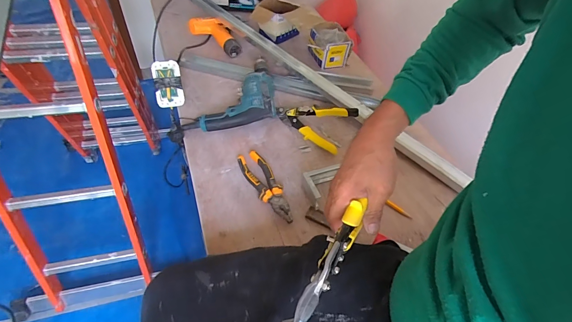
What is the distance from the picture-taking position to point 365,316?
365mm

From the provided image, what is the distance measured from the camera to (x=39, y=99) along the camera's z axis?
1113 millimetres

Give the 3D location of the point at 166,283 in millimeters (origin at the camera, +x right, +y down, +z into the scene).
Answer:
(-162, 165, 417)

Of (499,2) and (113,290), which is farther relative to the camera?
(113,290)

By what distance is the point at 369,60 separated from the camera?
1.877m

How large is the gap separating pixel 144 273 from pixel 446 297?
1.043 meters

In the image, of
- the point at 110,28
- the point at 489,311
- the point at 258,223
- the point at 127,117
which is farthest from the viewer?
the point at 127,117

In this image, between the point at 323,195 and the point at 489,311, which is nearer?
the point at 489,311

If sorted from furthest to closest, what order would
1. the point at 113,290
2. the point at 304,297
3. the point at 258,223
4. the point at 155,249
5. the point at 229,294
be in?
the point at 155,249 > the point at 113,290 > the point at 258,223 > the point at 229,294 > the point at 304,297

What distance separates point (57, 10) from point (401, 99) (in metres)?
0.726

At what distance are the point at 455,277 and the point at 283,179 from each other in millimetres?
436

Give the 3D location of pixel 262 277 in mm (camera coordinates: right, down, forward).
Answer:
(-31, 155, 410)

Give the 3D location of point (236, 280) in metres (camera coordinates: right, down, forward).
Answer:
(-0.065, 0.159, 0.410)

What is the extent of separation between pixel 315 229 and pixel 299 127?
10.68 inches

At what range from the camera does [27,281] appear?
111.6 cm

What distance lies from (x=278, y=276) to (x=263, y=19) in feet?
2.662

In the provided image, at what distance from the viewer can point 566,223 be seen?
179 mm

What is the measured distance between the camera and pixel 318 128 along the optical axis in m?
0.776

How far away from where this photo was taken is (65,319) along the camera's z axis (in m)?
1.018

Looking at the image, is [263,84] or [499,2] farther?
[263,84]

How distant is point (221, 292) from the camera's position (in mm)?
401

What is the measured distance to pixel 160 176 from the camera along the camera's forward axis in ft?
4.972

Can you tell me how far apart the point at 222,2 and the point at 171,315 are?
1.057m
